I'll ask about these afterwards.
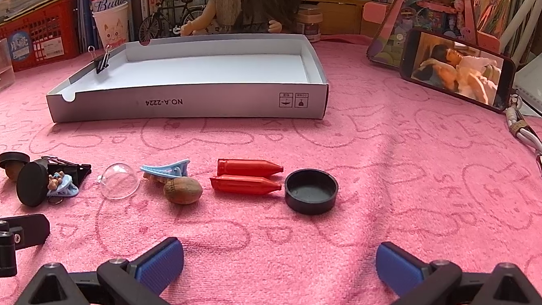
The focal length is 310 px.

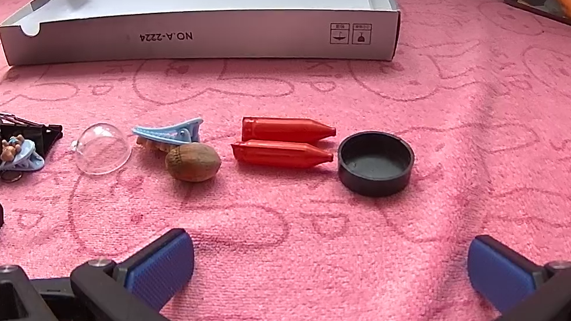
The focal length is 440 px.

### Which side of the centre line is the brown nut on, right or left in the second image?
Left.

